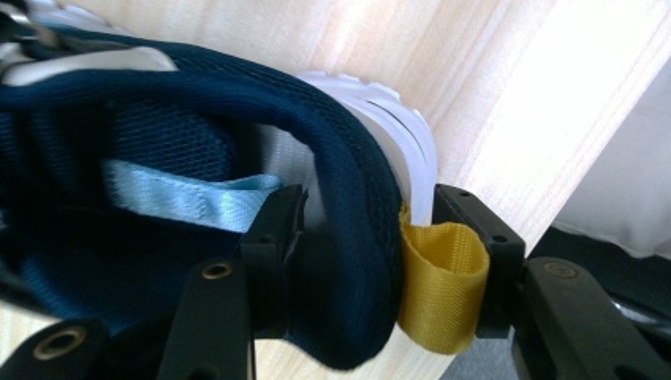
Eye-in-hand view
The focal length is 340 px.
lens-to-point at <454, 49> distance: 153 mm
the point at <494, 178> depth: 169 mm
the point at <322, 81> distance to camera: 139 mm
